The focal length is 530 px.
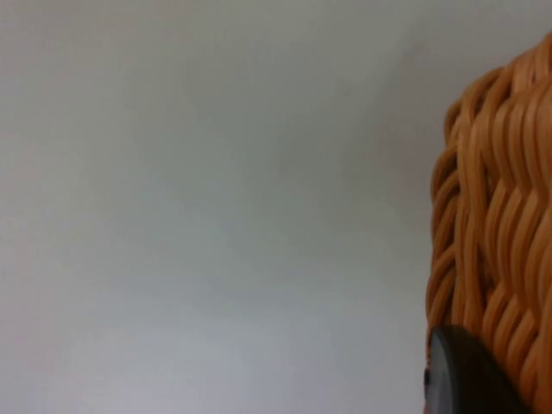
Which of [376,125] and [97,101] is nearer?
[97,101]

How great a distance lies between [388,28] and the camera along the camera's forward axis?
0.301 metres

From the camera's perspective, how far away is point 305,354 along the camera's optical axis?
0.960 ft

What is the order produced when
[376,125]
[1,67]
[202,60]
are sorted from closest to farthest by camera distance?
[1,67]
[202,60]
[376,125]

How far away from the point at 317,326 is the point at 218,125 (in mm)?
123

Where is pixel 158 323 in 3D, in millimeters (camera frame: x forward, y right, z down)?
(257, -59, 52)

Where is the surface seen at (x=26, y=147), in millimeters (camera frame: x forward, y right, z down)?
(228, -108, -30)

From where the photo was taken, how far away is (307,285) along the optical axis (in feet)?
0.953

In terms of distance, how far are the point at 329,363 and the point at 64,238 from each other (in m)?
0.157

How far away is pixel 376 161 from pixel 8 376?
8.38 inches

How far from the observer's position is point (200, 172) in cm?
26.1

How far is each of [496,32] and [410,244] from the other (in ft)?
0.442

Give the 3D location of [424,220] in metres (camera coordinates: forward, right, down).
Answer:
(0.321, 0.088, 0.002)

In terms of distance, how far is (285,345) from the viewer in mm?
287

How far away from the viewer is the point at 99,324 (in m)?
0.245

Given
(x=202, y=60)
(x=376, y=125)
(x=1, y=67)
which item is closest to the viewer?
(x=1, y=67)

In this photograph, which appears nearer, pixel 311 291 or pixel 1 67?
pixel 1 67

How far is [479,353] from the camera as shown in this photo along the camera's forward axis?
12.4cm

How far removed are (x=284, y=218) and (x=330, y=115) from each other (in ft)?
0.205

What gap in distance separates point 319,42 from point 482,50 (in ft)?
0.363

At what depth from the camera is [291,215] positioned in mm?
284

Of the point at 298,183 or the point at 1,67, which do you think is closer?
the point at 1,67

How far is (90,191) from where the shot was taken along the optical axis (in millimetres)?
240
